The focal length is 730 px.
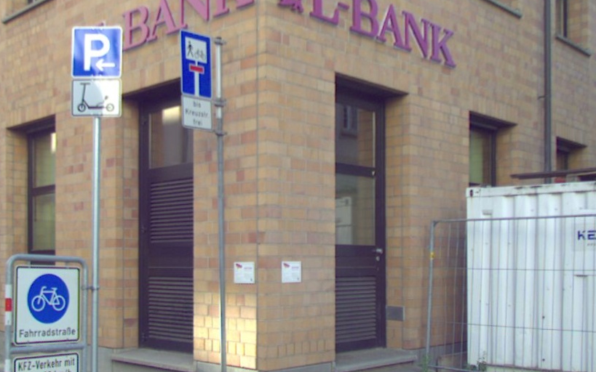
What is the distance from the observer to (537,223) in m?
8.83

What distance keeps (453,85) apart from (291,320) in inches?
174

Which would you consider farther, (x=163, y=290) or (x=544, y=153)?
(x=544, y=153)

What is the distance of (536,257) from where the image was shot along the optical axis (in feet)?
28.9

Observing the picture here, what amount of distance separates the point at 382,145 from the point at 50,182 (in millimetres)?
5415

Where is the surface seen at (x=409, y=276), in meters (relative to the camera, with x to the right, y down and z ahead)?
(1.37, 1.11, 9.20)

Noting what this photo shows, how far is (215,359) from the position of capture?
758cm

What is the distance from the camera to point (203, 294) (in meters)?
7.82

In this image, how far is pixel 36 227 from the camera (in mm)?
11162

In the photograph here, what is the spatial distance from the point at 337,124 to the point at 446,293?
2.90m

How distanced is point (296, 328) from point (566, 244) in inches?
131

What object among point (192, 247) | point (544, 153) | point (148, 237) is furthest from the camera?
point (544, 153)

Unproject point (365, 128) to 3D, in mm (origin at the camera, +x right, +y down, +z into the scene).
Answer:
(862, -715, 9748)

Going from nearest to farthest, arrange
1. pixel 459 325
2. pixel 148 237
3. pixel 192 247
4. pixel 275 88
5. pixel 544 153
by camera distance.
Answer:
pixel 275 88, pixel 192 247, pixel 148 237, pixel 459 325, pixel 544 153

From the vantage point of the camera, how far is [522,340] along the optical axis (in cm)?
879

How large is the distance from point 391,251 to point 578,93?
6203mm

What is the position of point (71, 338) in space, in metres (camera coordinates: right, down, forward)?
(-1.79, 1.17, 5.54)

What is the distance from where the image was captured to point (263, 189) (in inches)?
289

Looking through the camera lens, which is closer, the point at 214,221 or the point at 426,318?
the point at 214,221

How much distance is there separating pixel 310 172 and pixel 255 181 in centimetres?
67

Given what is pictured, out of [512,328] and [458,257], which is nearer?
[512,328]

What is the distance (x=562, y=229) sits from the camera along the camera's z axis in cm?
866

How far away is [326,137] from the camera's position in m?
8.07
